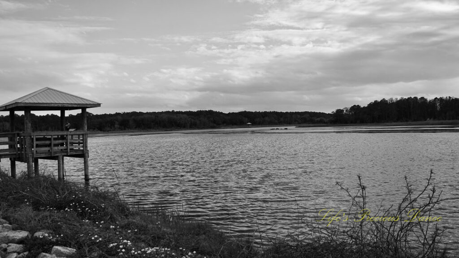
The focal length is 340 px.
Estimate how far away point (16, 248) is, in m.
6.387
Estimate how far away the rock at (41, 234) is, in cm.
691.4
